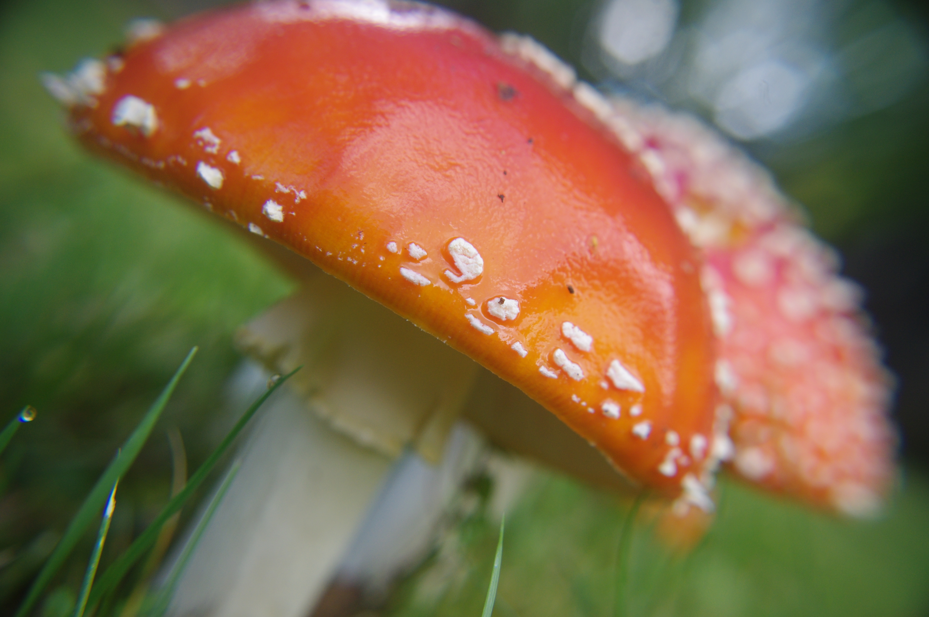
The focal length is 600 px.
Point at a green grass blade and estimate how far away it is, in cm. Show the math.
Location: (175, 503)
Edges: (91, 605), (297, 367)
Apparent span = √((297 − 91)² + (605 − 367)²) = 315 px
Physical span ≈ 4.5 cm
Depth = focal length × physical span ÷ apparent span = 600 × 4.5 ÷ 315 = 8.6 cm
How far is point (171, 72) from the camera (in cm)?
9.6
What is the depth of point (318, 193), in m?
0.084
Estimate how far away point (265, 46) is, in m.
0.097
